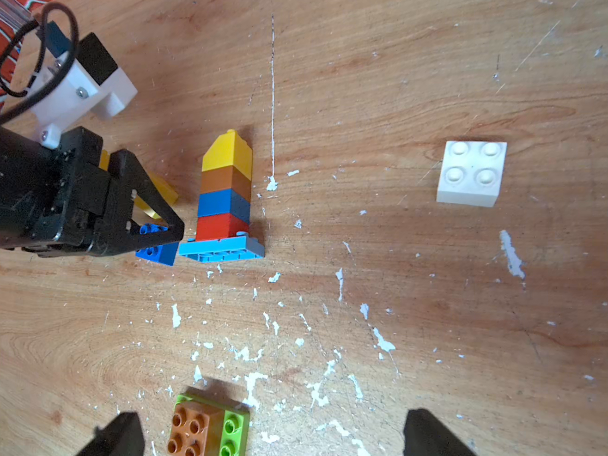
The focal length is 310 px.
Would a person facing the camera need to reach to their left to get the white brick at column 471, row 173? yes
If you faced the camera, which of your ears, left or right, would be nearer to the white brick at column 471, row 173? left
